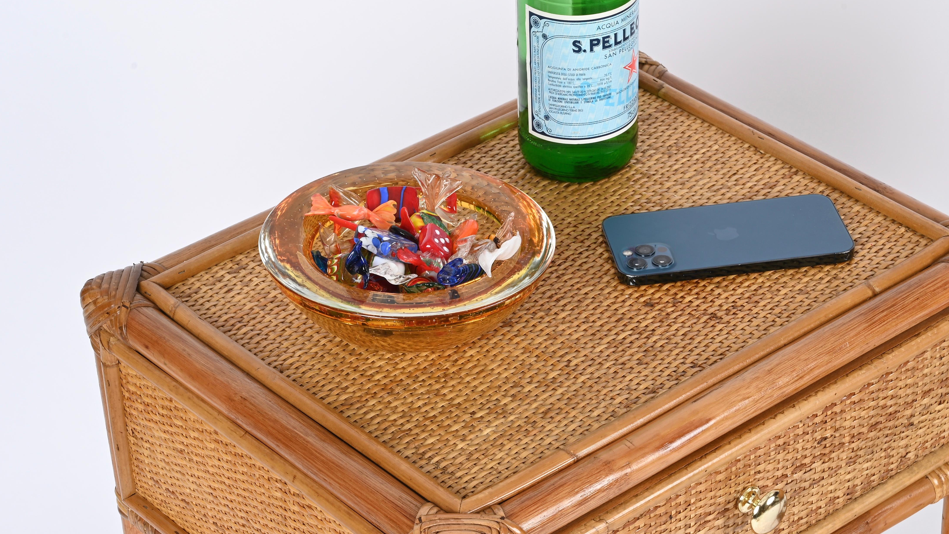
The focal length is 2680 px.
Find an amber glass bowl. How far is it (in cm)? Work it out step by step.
Location: (422, 307)
Opposite edges: (267, 267), (549, 262)
Size in pixels = √((549 - 267)² + (267 - 262)²) = 282 px
True size ≈ 15.4 cm
Depth = focal length × true size / size in pixels = 2680 × 15.4 / 282 = 146.4 cm
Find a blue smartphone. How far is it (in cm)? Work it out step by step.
Location: (727, 238)
Opposite edges: (612, 249), (845, 228)
Size in pixels = √((845 - 612)² + (249 - 228)²) = 234 px
True size ≈ 13.6 cm
Depth = focal length × true size / size in pixels = 2680 × 13.6 / 234 = 155.8 cm
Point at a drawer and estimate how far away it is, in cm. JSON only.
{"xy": [705, 517], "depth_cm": 146.3}
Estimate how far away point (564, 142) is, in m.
1.596
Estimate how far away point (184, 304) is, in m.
1.533
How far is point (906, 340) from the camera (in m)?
1.511
